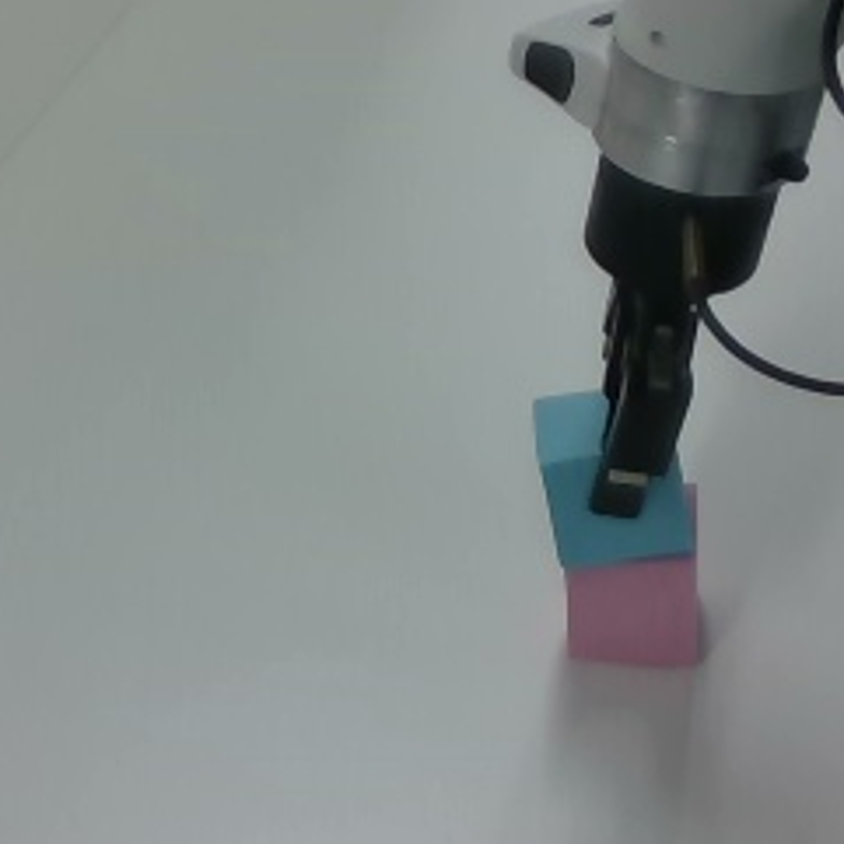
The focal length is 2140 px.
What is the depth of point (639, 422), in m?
0.900
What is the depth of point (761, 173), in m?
0.849
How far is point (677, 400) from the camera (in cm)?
88.6
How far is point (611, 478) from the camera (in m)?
0.953
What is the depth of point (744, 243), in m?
0.881
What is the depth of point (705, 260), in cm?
88.0
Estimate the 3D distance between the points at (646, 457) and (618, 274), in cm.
8.3
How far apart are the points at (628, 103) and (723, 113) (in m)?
0.039
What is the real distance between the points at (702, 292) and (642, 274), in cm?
2.6
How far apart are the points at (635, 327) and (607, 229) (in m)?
0.046
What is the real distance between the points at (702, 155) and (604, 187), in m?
0.058
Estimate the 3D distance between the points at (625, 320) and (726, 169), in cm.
10.0
